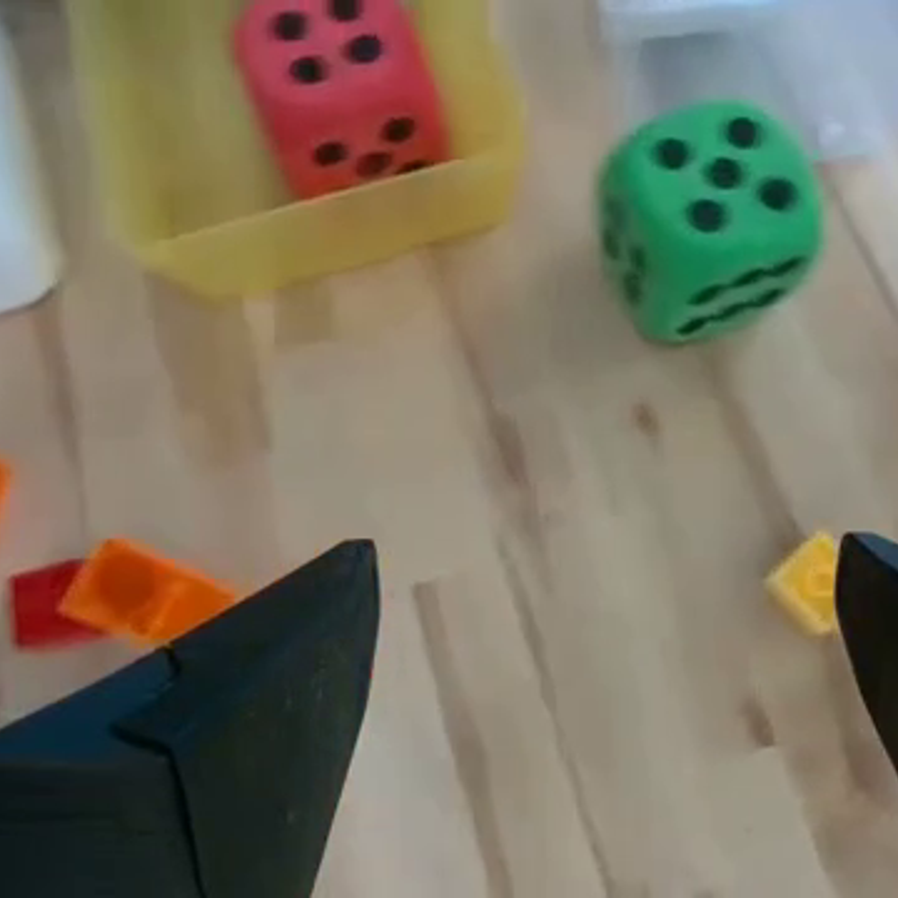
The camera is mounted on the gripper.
Question: If the red die near 330,51 were moved halfway toward the green die near 707,185, would it then be left of the green die near 707,185 in the camera's view?
Answer: Yes

Question: From the camera's view, which side of the red die near 330,51 should you push, right or left, to slide it away from the red block near 41,632?
Answer: Left

Question: If a scanner read the photo column by column starting from the right, which would it reach first: the green die near 707,185 or the red block near 41,632?
Answer: The green die

Question: Drag the yellow block near 799,582 horizontally toward the nearest side edge of the frame. Which of its sides is at the back, right or left?
Answer: Left

